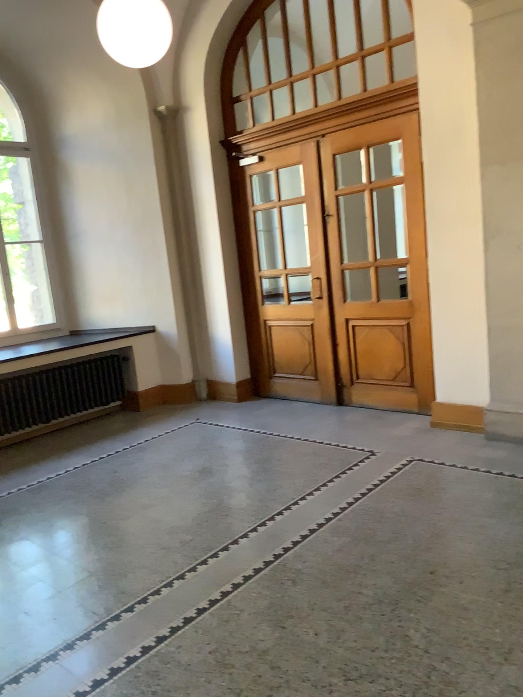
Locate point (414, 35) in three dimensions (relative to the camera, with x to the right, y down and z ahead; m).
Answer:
(1.22, -2.42, 4.59)

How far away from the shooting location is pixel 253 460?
15.0 feet

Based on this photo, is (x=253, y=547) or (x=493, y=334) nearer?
(x=253, y=547)

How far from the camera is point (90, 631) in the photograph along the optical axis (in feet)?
8.56

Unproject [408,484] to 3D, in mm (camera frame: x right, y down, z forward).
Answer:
(975, 946, 3812)

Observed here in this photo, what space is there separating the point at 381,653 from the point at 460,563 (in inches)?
29.9

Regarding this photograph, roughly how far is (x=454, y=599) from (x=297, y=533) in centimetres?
99

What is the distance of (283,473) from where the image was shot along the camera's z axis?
423 cm

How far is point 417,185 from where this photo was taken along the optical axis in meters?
4.90

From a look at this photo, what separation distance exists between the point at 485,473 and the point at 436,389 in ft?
3.84

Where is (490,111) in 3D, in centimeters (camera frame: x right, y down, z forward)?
(164, -164, 414)

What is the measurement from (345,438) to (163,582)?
2289 mm

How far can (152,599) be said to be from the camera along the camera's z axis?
2.81 meters

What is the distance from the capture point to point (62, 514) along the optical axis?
3887mm

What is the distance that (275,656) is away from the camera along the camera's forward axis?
7.66 feet

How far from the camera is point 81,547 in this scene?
3.40 meters

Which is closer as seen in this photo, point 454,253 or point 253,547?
point 253,547

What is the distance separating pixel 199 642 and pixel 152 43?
359 cm

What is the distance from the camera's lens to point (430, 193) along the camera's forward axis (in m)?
4.67

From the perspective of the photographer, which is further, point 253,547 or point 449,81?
point 449,81

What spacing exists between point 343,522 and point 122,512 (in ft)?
4.82
